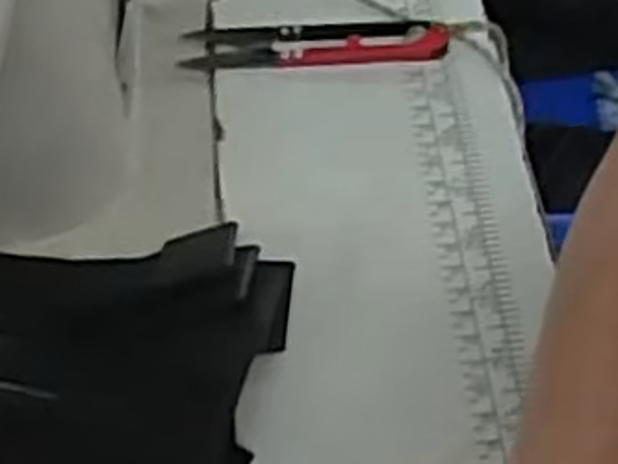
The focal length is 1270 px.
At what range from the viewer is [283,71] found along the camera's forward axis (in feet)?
1.643

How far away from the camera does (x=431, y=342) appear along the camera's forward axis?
0.414 meters

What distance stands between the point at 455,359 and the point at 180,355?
0.289ft

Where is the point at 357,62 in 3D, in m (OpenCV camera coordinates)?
(0.019, -0.068, 0.502)

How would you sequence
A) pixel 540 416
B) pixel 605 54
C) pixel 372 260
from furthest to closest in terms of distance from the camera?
1. pixel 605 54
2. pixel 372 260
3. pixel 540 416

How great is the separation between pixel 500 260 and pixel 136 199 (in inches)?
5.19

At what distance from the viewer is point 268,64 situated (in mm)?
506

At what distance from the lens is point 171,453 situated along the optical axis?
0.380 metres

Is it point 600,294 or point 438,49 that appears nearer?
point 600,294

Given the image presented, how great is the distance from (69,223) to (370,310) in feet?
0.358

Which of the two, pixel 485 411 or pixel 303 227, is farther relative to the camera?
pixel 303 227

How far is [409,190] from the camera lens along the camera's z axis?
458 mm

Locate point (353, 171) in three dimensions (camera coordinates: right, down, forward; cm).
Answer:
(1.6, -2.2, 46.5)

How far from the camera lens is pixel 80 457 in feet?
1.241

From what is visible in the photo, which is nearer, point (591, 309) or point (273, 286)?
point (591, 309)

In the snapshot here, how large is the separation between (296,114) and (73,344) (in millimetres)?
134

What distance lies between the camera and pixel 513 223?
44.5cm

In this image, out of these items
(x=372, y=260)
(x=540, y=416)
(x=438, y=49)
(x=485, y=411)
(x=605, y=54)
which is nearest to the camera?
(x=540, y=416)

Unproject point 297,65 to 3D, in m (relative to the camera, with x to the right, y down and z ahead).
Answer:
(-0.004, -0.066, 0.502)

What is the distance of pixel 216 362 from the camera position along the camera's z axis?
39.0 centimetres

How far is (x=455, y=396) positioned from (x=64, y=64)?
6.62 inches

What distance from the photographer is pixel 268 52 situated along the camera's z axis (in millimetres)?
508

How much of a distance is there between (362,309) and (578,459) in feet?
0.358
